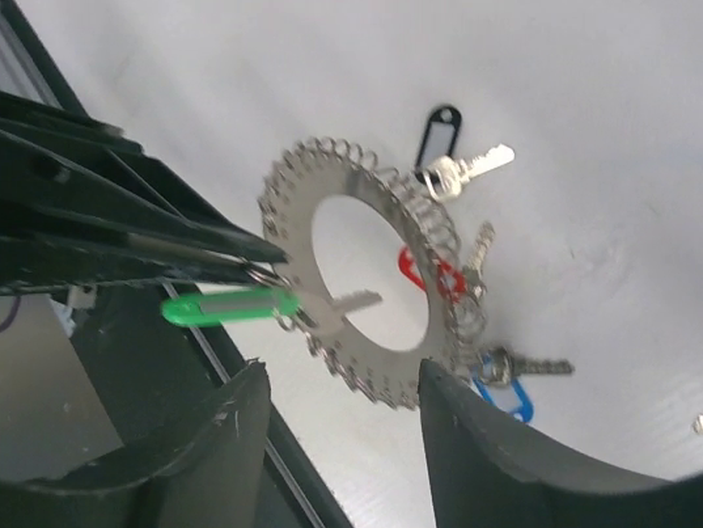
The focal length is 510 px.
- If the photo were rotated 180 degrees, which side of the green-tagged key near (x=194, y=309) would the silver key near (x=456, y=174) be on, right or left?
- Left.
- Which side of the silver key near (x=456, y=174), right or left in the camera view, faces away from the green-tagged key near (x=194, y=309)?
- Right.
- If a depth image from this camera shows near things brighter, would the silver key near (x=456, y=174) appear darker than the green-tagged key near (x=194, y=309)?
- Yes.
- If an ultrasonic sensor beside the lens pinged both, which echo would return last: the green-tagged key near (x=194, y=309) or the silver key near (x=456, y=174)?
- The silver key.
